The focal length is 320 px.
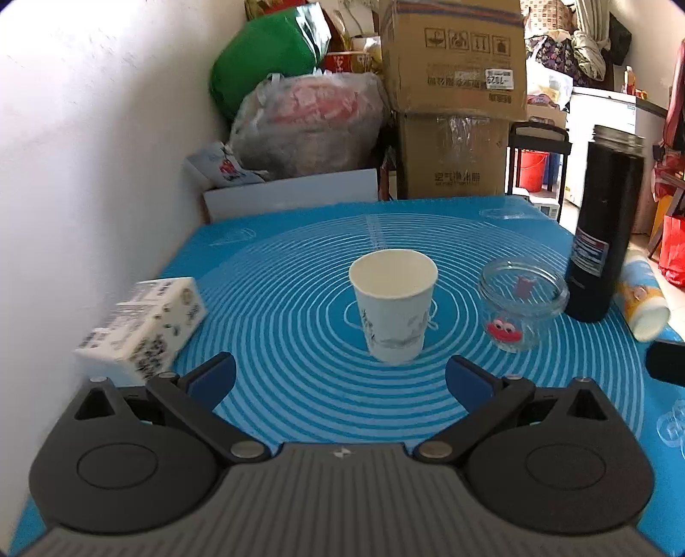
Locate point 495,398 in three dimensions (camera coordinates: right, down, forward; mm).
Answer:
(42, 33, 78)

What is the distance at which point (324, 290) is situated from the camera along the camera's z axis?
360 millimetres

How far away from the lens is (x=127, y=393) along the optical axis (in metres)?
0.08

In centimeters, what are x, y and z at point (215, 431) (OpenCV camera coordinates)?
(-3.0, 3.6, 6.5)

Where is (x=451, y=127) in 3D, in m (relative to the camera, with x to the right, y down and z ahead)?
(0.217, -0.308, 0.577)

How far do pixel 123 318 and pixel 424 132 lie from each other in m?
0.61

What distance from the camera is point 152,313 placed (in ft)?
0.83

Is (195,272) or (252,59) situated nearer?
(195,272)

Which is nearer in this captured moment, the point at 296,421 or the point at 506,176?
the point at 296,421

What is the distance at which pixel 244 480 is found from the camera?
0.05 m

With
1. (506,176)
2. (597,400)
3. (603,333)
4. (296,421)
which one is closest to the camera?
(597,400)

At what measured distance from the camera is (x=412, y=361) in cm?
25.7

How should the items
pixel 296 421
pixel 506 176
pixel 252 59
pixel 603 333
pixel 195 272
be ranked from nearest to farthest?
1. pixel 296 421
2. pixel 603 333
3. pixel 195 272
4. pixel 252 59
5. pixel 506 176

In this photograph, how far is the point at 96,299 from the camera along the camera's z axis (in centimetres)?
29.7

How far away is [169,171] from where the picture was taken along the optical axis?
0.49m

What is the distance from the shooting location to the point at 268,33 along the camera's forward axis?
541 mm

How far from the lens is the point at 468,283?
1.118 feet

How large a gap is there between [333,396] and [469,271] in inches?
8.88

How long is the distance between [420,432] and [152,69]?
0.64 m

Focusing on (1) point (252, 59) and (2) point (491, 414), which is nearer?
(2) point (491, 414)

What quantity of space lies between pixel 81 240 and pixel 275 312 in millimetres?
251

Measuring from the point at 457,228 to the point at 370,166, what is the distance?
0.26 m

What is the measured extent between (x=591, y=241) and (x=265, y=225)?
496 millimetres
